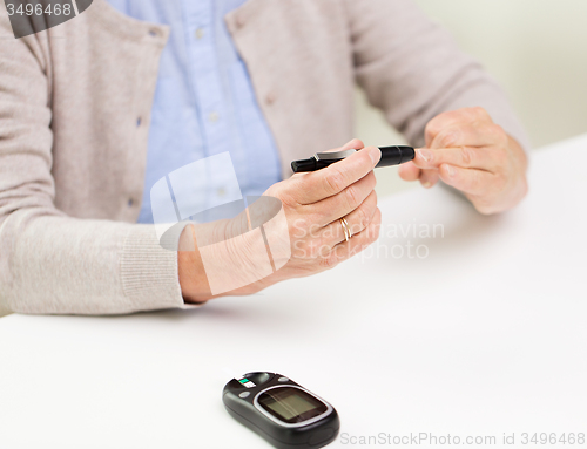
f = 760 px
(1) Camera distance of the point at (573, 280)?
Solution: 655 millimetres
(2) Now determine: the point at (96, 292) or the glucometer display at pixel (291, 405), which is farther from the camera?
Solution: the point at (96, 292)
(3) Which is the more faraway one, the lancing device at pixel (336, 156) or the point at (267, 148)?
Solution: the point at (267, 148)
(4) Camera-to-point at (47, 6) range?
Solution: 703 millimetres
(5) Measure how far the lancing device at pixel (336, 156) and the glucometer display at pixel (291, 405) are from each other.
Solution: 199 millimetres
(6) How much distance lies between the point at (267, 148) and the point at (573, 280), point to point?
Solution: 352 millimetres
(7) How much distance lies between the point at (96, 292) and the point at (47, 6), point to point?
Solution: 277 millimetres
